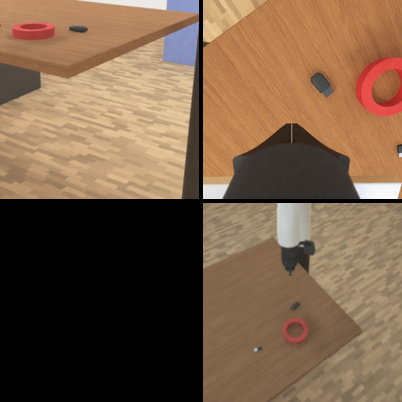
The distance of the plug located at [321, 84] from point [296, 121] is about 10.1 cm.
Comparing how far point [385, 127] and the plug located at [321, 84] are from the camera, the nearer is the plug located at [321, 84].
Point [366, 56] has a depth from the camera of 29.3 cm.
Looking at point [219, 170] and point [233, 75], what sits nearer the lens is point [233, 75].
